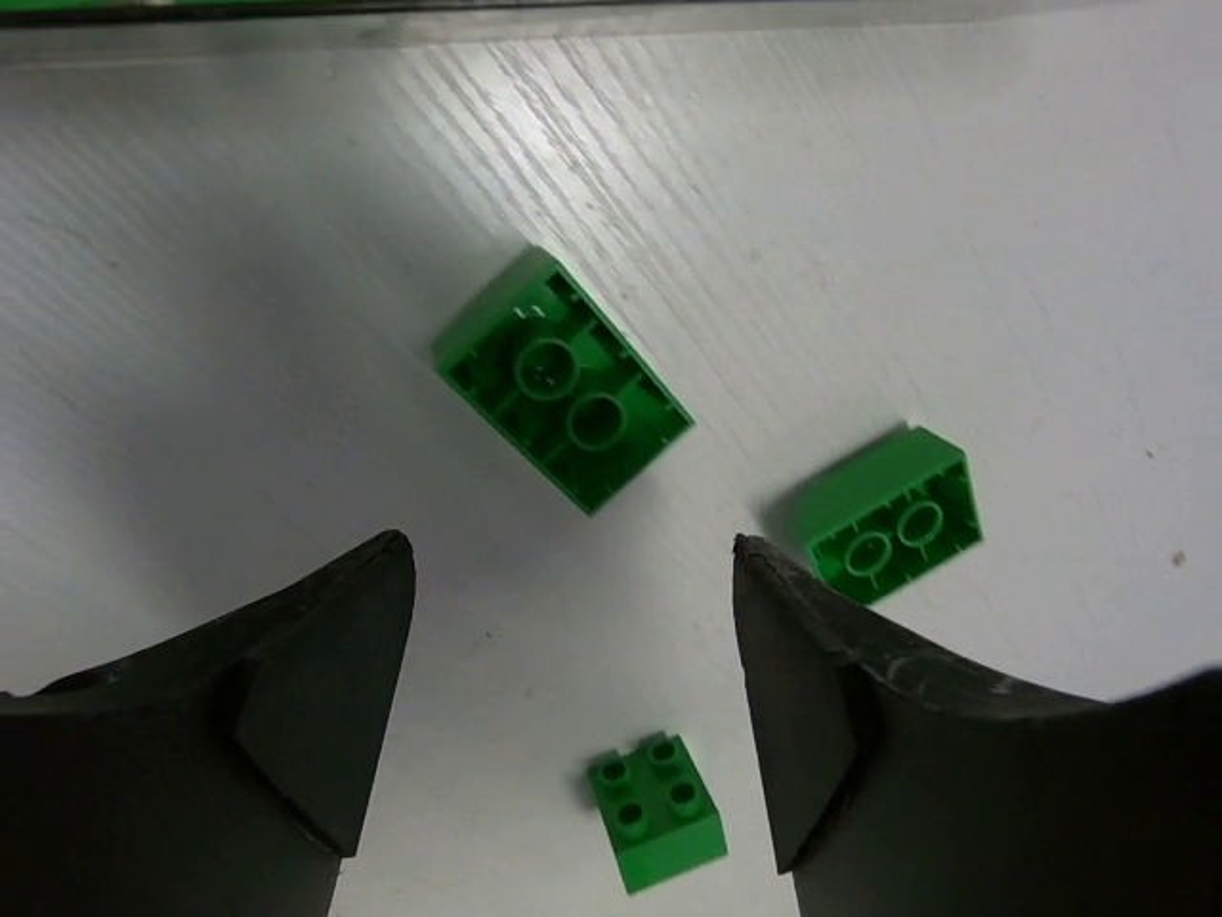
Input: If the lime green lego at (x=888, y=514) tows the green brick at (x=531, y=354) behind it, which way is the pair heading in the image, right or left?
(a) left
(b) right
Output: (b) right
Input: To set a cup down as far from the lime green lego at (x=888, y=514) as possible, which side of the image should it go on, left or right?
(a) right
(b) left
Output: (b) left
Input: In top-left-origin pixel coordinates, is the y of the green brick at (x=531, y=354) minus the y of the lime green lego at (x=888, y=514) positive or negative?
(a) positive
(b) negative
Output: (b) negative
